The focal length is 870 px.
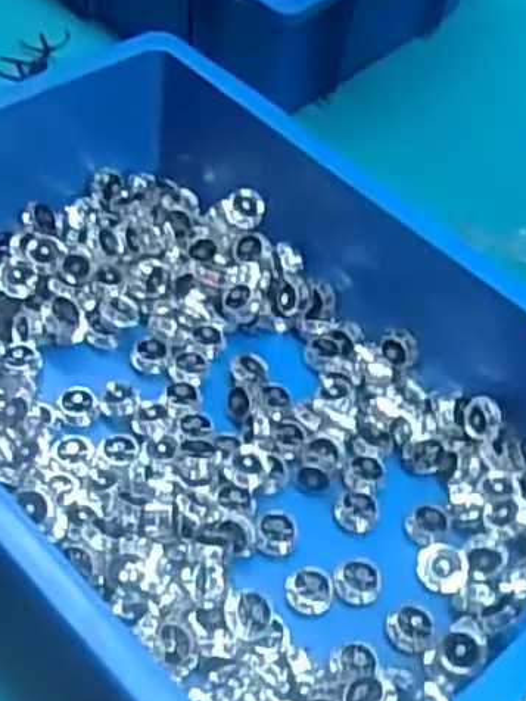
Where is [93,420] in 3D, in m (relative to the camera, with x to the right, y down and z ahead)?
(-0.102, 0.043, 0.522)

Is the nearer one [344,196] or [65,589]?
[65,589]

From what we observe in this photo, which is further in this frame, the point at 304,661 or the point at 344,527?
the point at 344,527

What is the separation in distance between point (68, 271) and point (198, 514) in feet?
0.653

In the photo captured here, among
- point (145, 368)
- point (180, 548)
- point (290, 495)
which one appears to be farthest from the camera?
point (145, 368)

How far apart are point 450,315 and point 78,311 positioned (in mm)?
234

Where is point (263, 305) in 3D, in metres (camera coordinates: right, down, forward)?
(-0.001, -0.027, 0.591)

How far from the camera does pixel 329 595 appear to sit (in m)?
0.454

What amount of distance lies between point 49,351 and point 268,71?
335mm

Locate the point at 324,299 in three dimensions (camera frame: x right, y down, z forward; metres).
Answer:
(0.040, -0.031, 0.592)

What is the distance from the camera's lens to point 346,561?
46.4 cm

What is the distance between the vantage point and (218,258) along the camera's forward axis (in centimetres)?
61.3

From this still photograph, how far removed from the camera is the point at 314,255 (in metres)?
0.602

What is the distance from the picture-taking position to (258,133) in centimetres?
68.3

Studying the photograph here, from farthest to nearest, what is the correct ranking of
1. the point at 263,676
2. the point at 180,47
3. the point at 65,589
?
the point at 180,47 > the point at 263,676 > the point at 65,589

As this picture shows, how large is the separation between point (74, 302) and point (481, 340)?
0.258m

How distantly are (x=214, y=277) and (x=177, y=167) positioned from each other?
5.52 inches

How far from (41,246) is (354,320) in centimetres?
21.1

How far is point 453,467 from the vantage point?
522mm

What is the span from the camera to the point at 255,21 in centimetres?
72.9

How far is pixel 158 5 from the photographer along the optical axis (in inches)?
33.06

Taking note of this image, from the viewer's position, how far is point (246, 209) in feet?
2.023

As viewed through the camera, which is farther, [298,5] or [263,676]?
[298,5]
